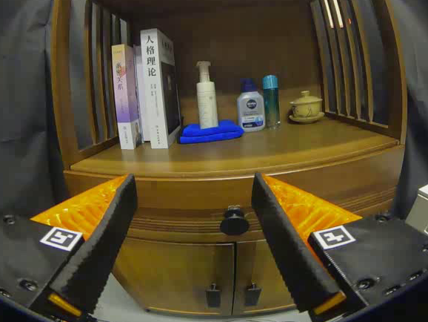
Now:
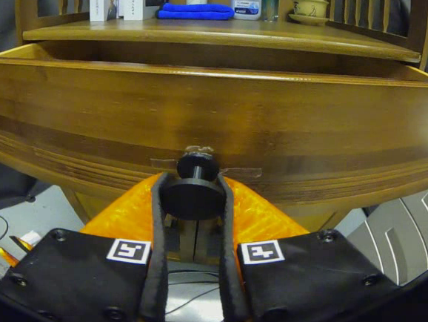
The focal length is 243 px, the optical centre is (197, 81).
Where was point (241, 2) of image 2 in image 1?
[247, 118]
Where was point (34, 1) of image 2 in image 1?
[73, 134]
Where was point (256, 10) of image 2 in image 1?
[261, 121]
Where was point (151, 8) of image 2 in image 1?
[172, 134]
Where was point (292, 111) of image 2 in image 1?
hidden
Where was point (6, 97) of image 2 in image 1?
hidden
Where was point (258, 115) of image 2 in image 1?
hidden
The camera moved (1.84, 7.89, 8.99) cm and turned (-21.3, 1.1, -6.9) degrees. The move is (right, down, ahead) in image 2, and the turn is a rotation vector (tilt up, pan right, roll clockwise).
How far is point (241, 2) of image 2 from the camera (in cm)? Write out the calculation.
Same point in image 1: (247, 118)
Lens distortion: too large to triangulate
Depth by eye ≈ 44.5 cm
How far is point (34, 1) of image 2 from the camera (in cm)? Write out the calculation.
Same point in image 1: (73, 134)
Lens distortion: too large to triangulate
Depth by eye ≈ 27.5 cm
